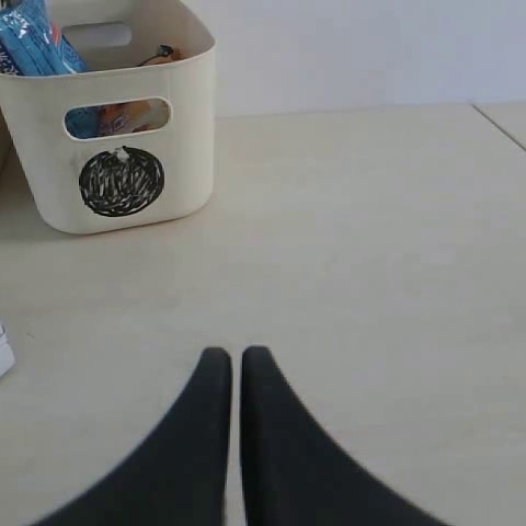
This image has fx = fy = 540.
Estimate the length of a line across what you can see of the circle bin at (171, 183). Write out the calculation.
Real span ~ 15.7 cm
Edges: (4, 116), (213, 116)
Span in pixels = 213 - 4 = 209 px
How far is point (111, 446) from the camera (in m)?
0.304
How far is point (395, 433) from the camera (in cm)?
30.8
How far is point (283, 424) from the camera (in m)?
0.084
